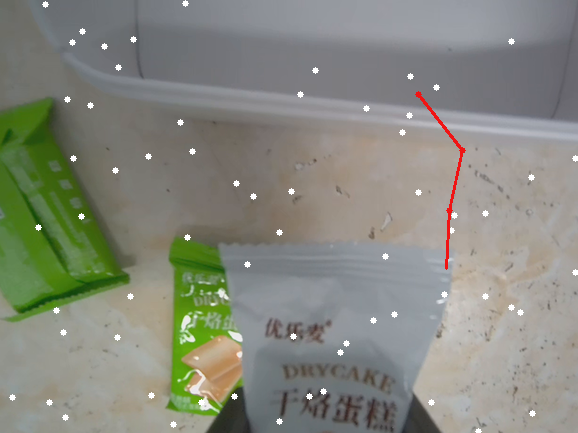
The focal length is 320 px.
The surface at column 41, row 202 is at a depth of 135 millimetres.
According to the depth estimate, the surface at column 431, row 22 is 127 millimetres from the camera.
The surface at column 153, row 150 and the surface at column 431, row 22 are 128 millimetres apart.
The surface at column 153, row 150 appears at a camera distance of 142 millimetres.
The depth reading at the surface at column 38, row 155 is 135 millimetres.
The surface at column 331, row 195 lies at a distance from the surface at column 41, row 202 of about 120 millimetres.
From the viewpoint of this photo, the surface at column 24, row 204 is 135 millimetres away.
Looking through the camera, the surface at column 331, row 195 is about 144 millimetres away.
